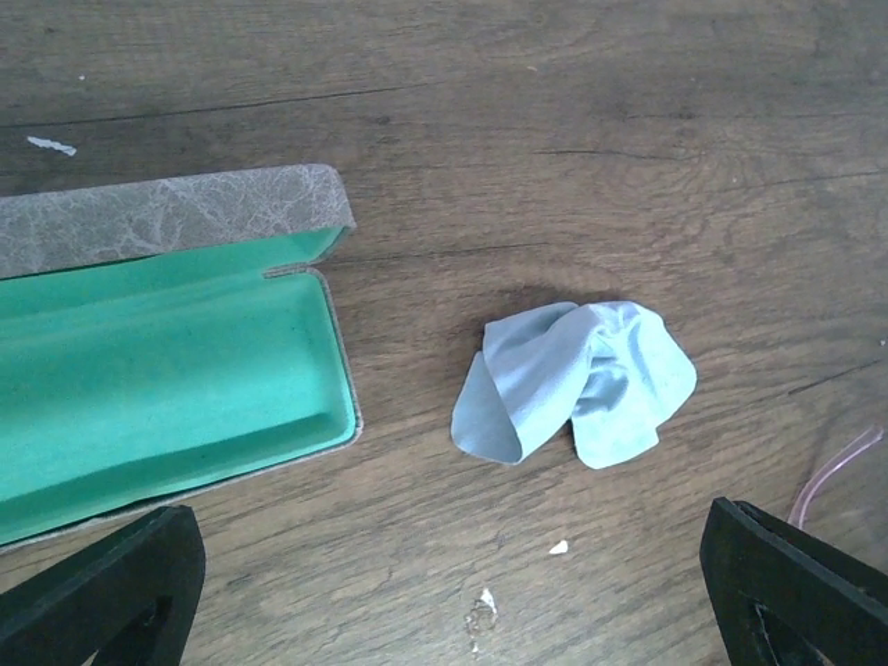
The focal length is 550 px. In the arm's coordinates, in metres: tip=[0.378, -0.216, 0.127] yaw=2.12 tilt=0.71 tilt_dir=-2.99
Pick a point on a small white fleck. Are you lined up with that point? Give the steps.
Small white fleck: at (38, 142)
Spot straight below the gripper: (354, 493)
Error right in the picture ~ -0.116 m
Error up in the picture ~ 0.123 m
Picture right, in the arm's axes = (cos(yaw), sin(yaw)) = (cos(2.12), sin(2.12)) = (-0.522, 0.853)
Picture up, in the arm's axes = (-sin(yaw), cos(yaw)) = (-0.853, -0.522)
Move = error right * picture right + error up * picture up = -0.116 * (-0.522, 0.853) + 0.123 * (-0.853, -0.522) = (-0.044, -0.163) m
Goal = tip + move = (0.378, -0.216) + (-0.044, -0.163) = (0.334, -0.379) m
Distance to move = sqrt((-0.044)**2 + (-0.163)**2) = 0.169 m
Lined up (within 0.02 m)? 0.169 >= 0.02, so no
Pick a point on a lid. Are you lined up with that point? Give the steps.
Lid: at (294, 207)
Spot straight below the gripper: (354, 493)
Error right in the picture ~ -0.030 m
Error up in the picture ~ 0.072 m
Picture right, in the arm's axes = (cos(yaw), sin(yaw)) = (cos(2.12), sin(2.12)) = (-0.522, 0.853)
Picture up, in the arm's axes = (-sin(yaw), cos(yaw)) = (-0.853, -0.522)
Move = error right * picture right + error up * picture up = -0.030 * (-0.522, 0.853) + 0.072 * (-0.853, -0.522) = (-0.046, -0.063) m
Goal = tip + move = (0.378, -0.216) + (-0.046, -0.063) = (0.332, -0.279) m
Distance to move = sqrt((-0.046)**2 + (-0.063)**2) = 0.078 m
Lined up (within 0.02 m)? 0.078 >= 0.02, so no
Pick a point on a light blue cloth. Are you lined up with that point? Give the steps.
Light blue cloth: at (602, 366)
Spot straight below the gripper: (354, 493)
Error right in the picture ~ 0.102 m
Error up in the picture ~ 0.050 m
Picture right, in the arm's axes = (cos(yaw), sin(yaw)) = (cos(2.12), sin(2.12)) = (-0.522, 0.853)
Picture up, in the arm's axes = (-sin(yaw), cos(yaw)) = (-0.853, -0.522)
Move = error right * picture right + error up * picture up = 0.102 * (-0.522, 0.853) + 0.050 * (-0.853, -0.522) = (-0.096, 0.061) m
Goal = tip + move = (0.378, -0.216) + (-0.096, 0.061) = (0.282, -0.155) m
Distance to move = sqrt((-0.096)**2 + 0.061**2) = 0.114 m
Lined up (within 0.02 m)? 0.114 >= 0.02, so no
